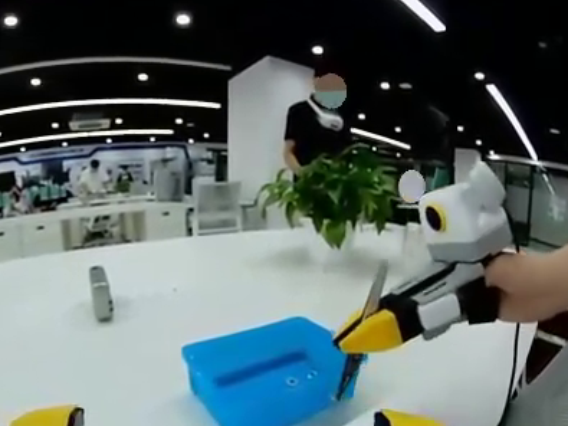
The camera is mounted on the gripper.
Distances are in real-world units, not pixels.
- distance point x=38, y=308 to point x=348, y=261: 814 mm.
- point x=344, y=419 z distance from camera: 248 mm.
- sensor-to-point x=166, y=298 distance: 532 mm.
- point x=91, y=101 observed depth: 3887 mm.
